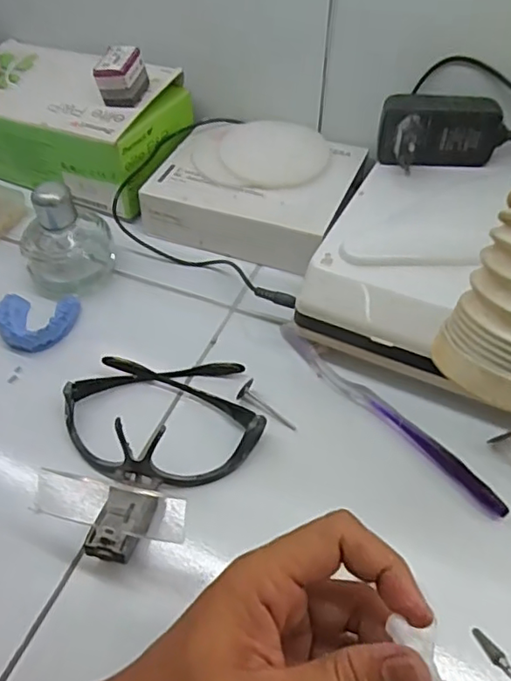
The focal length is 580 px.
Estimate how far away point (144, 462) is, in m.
0.36
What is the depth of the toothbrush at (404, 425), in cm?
38.0
